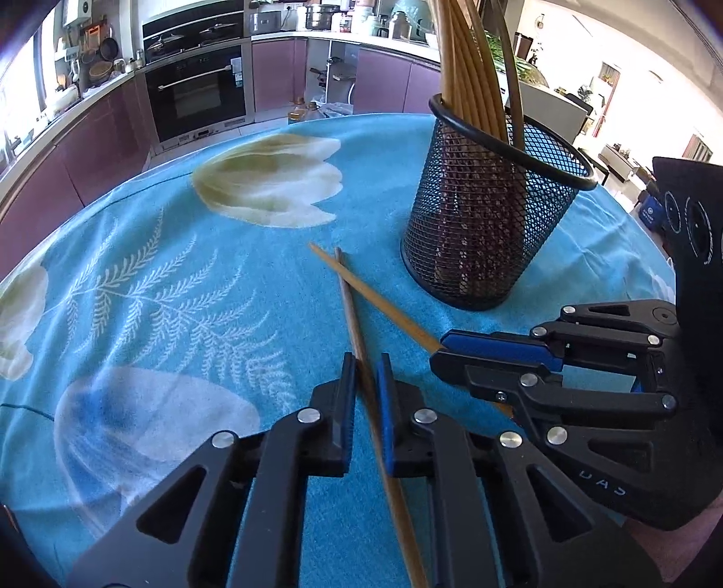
Query: Which is nearer to the camera, would you say: the point at (372, 339) or the oven near (194, 95)?
Result: That's the point at (372, 339).
Query: Depth of the darker chopstick near (348, 299) from the viewer? No need to be exact.
Result: The darker chopstick near (348, 299) sits about 6 in away.
Query: In terms of distance to the camera, which is greater: the blue flowered tablecloth near (149, 235) or the point at (171, 359)?
Result: The blue flowered tablecloth near (149, 235) is more distant.
Query: How far off is the paler chopstick near (384, 304) from whoever took this picture? No need to be exact.
Result: It's roughly 6 in from the lens.
Query: Report the depth value at the point at (163, 413). No need to be exact.
Result: I'd say 4 in.
Query: Can you tell how far the point at (516, 267) is from the camera? No need to be exact.
Result: Somewhere near 5 in.
